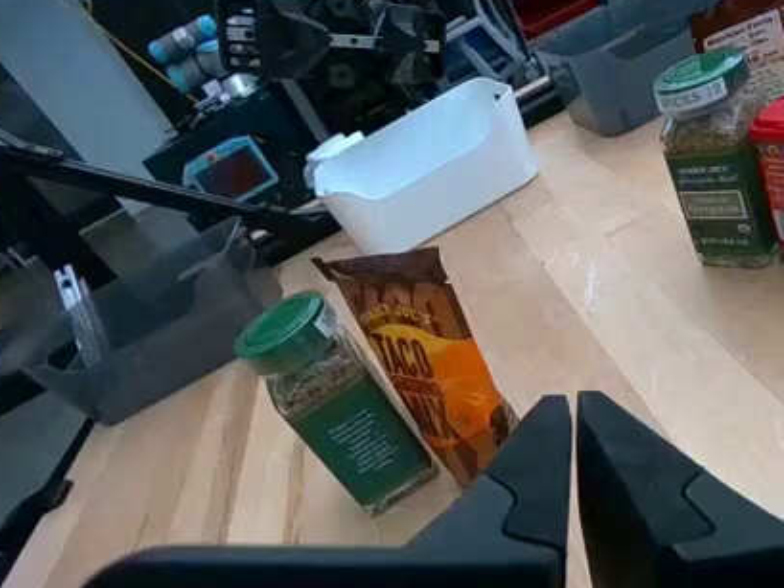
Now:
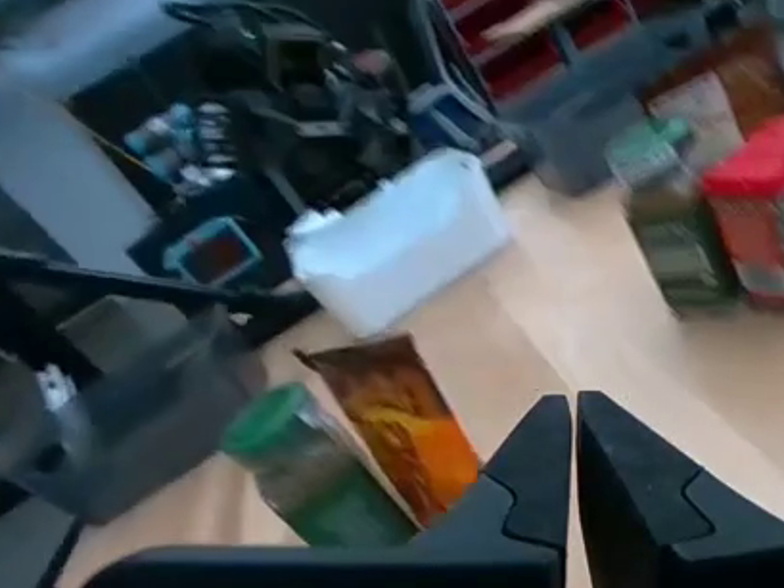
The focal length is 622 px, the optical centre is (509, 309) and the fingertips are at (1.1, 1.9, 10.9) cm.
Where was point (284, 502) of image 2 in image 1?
[294, 409]
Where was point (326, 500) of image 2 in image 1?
[336, 412]
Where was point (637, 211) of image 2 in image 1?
[677, 149]
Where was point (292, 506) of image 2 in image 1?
[301, 414]
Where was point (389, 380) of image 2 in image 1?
[410, 295]
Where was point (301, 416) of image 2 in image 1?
[317, 326]
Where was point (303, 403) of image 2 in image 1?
[320, 313]
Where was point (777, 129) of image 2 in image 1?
out of view
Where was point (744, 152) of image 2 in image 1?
out of view
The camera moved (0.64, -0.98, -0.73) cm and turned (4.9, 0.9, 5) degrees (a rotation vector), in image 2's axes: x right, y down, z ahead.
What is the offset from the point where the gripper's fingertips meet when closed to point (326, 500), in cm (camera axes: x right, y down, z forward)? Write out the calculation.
In image 1: (336, 412)
Lens distortion: small, but the parallax is too slight for a reliable depth
Depth by eye ~ 27.8 cm
Right of the camera = (x - centre x) * depth / focal length = (326 - 509) * 27.8 / 622 = -8.2 cm
Down from the camera = (y - centre y) * depth / focal length = (500 - 309) * 27.8 / 622 = 8.5 cm
Offset = (right, down, depth) - fingertips = (-8.2, 8.5, 27.8) - (1.1, 1.9, 10.9) = (-9.3, 6.6, 16.9) cm
Between the fingers? no
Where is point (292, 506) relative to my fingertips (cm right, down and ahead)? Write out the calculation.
In image 1: (301, 414)
Lens distortion: small, but the parallax is too slight for a reliable depth
Depth by eye ~ 27.3 cm
Right of the camera = (x - centre x) * depth / focal length = (292 - 509) * 27.3 / 622 = -9.5 cm
Down from the camera = (y - centre y) * depth / focal length = (506 - 309) * 27.3 / 622 = 8.6 cm
Offset = (right, down, depth) - fingertips = (-9.5, 8.6, 27.3) - (1.1, 1.9, 10.9) = (-10.6, 6.7, 16.4) cm
Between the fingers? no
